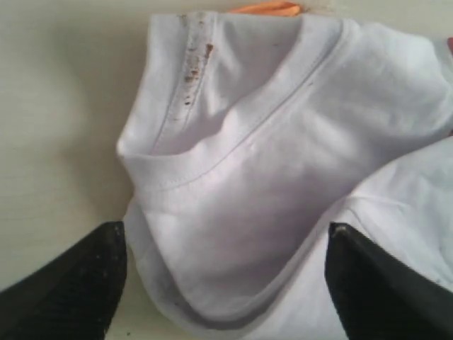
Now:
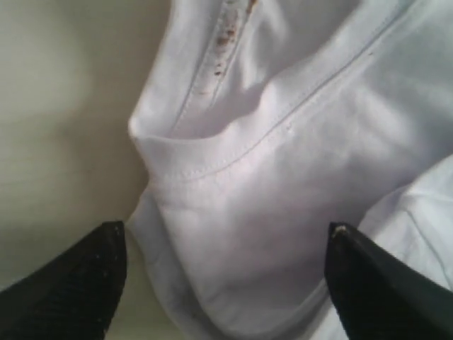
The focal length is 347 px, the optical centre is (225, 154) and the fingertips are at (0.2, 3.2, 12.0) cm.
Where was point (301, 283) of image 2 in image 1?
[265, 274]
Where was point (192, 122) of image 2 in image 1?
[168, 142]
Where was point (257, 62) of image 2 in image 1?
[219, 94]
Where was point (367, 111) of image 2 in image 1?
[314, 130]
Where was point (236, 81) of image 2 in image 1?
[204, 109]
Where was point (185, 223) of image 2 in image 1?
[164, 225]
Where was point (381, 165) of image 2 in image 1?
[331, 174]
